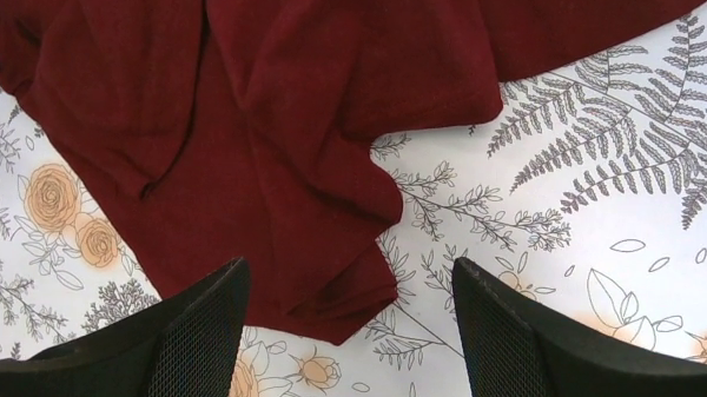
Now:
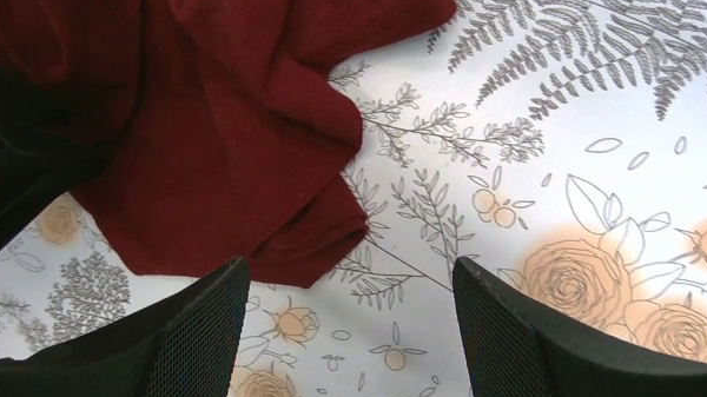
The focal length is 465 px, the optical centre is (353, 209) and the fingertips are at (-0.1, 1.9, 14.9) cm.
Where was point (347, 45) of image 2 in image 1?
[393, 126]
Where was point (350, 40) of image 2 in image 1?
[397, 123]
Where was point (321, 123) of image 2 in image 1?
[364, 203]
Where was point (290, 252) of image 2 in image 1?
[323, 312]
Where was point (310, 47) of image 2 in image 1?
[358, 124]
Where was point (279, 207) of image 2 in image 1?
[317, 272]
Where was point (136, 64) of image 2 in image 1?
[186, 115]
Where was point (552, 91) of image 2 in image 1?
[584, 187]
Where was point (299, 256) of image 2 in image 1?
[332, 316]
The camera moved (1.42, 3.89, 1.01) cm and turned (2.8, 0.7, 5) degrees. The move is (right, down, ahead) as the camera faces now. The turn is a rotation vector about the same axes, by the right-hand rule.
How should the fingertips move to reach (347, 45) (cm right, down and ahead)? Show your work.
Match in image 1: (393, 126)
Lens distortion: small
Corrected for the turn = (393, 126) rotated by (-2.8, -0.7, -5) degrees = (381, 146)
Parallax in y = 146 - 45 = 101 px
Pixels from centre = 146 - 209 = -63 px
Depth = (focal length * move down - pixels from centre * move ahead) / parallax = (465 * 3.89 - (-63) * 1.01) / 101 = (1808.85 - (-63.63)) / 101 = 1872.48 / 101 = 18.5 cm
Right of the camera = (x - centre x) * depth / focal length = (347 - 353) * 18.5 / 465 = -0.2 cm
Down from the camera = (y - centre y) * depth / focal length = (45 - 209) * 18.5 / 465 = -6.5 cm
Offset = (right, down, depth) - fingertips = (-0.2, -6.5, 18.5) - (-0.1, 1.9, 14.9) = (-0.1, -8.4, 3.6) cm
Between the fingers? no
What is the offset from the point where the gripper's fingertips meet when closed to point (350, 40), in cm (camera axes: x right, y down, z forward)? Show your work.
Match in image 1: (397, 123)
Lens distortion: small
Corrected for the turn = (397, 123) rotated by (-2.8, -0.7, -5) degrees = (384, 143)
Parallax in y = 143 - 40 = 103 px
Pixels from centre = 143 - 209 = -66 px
Depth = (focal length * move down - pixels from centre * move ahead) / parallax = (465 * 3.89 - (-66) * 1.01) / 103 = (1808.85 - (-66.66)) / 103 = 1875.51 / 103 = 18.2 cm
Right of the camera = (x - centre x) * depth / focal length = (350 - 353) * 18.2 / 465 = -0.1 cm
Down from the camera = (y - centre y) * depth / focal length = (40 - 209) * 18.2 / 465 = -6.6 cm
Offset = (right, down, depth) - fingertips = (-0.1, -6.6, 18.2) - (-0.1, 1.9, 14.9) = (0.0, -8.5, 3.3) cm
Between the fingers? no
